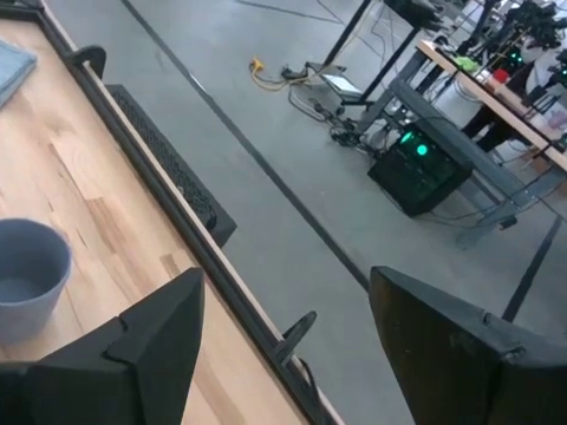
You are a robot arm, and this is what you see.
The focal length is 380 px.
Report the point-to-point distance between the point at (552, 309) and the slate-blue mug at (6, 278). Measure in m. 3.37 meters
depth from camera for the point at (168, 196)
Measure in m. 0.55 meters
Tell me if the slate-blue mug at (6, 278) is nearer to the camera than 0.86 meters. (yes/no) yes
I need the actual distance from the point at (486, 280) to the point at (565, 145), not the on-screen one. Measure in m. 0.94 meters
